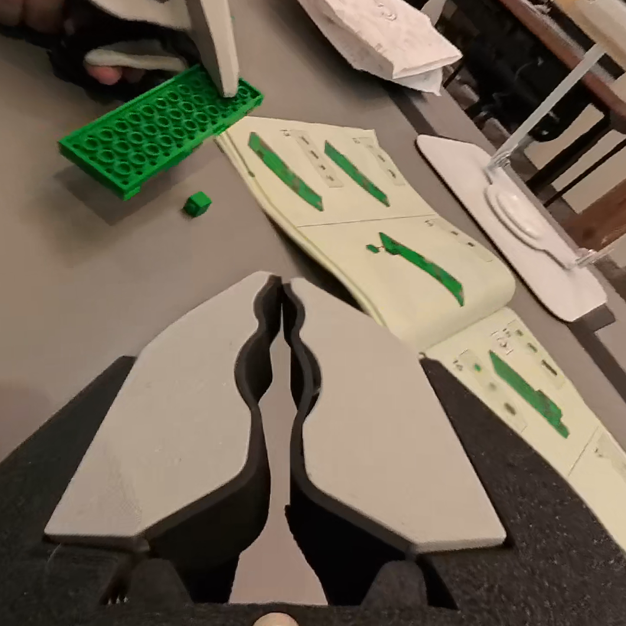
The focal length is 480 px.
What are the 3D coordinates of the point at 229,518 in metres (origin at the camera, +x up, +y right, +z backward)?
(-0.030, -0.012, -0.068)

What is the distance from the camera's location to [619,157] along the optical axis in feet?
10.833

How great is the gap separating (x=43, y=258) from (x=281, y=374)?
10.4 cm

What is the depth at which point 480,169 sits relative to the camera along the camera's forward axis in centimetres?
53.2

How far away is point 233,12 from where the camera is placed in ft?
1.340

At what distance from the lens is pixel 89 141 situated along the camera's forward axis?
177 millimetres

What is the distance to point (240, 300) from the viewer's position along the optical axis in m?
0.111

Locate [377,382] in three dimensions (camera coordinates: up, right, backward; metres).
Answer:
(-0.013, 0.012, -0.090)

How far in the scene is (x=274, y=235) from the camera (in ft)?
0.850

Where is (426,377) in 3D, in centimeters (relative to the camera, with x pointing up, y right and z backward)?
(-1.2, 2.1, -9.2)

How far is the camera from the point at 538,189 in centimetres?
194.6

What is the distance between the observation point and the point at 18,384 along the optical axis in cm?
14.1

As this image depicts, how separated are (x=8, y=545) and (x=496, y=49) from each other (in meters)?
2.106

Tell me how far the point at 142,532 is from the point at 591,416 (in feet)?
1.172

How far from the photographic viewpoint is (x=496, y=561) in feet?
0.205
